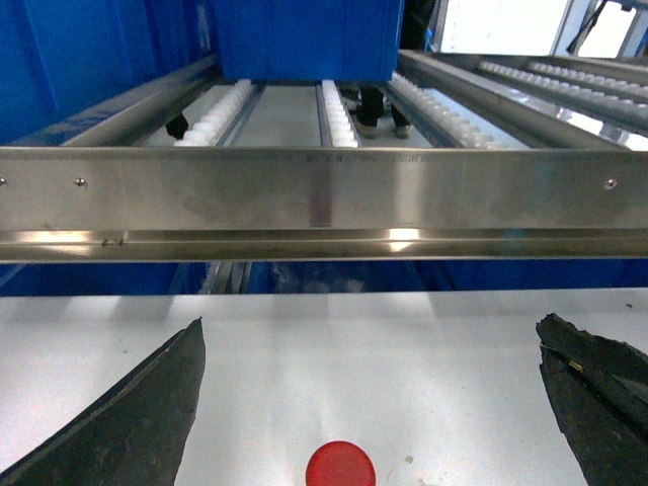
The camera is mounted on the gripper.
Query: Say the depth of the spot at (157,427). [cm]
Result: 8.1
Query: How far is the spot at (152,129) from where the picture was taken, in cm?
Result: 48.3
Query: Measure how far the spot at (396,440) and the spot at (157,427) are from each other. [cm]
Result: 26.6
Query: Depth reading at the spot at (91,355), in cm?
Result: 36.3
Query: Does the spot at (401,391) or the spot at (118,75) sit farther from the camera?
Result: spot at (118,75)
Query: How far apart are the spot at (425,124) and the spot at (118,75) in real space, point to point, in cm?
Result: 41.9
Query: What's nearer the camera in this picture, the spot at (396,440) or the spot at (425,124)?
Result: spot at (396,440)
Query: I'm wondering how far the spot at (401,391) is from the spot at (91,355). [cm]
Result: 27.4
